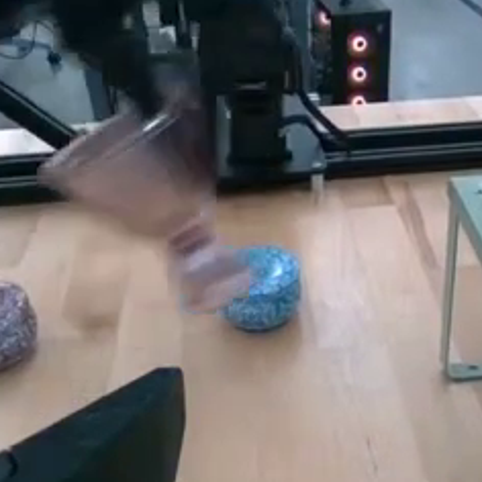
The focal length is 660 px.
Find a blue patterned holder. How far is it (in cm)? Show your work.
Position in the image: (260, 311)
Endpoints: (252, 331), (278, 247)
Apparent span = √((278 - 252)² + (331 - 247)²) = 88 px
Physical span ≈ 6.4 cm
Depth = focal length · physical span / apparent span = 660 · 6.4 / 88 = 48.0 cm
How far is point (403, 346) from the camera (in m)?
0.460
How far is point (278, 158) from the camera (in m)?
0.642
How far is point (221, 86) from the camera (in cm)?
59.0
